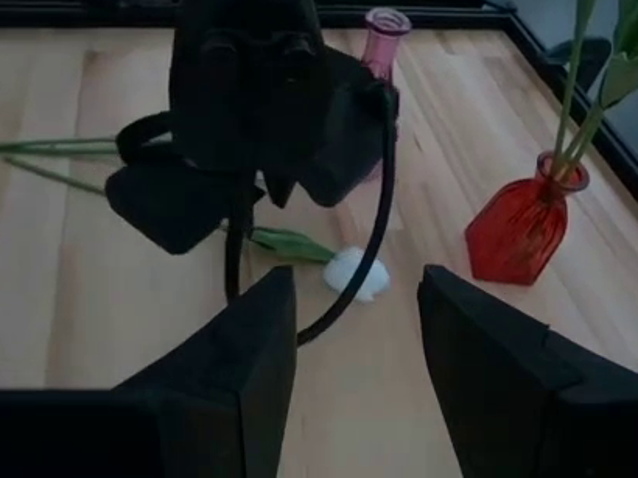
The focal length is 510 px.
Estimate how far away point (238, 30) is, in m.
0.163
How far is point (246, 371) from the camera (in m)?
0.061
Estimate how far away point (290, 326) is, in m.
0.087
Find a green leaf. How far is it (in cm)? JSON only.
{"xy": [632, 72], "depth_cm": 21.6}
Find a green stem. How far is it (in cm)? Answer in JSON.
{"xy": [14, 161], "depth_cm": 41.4}
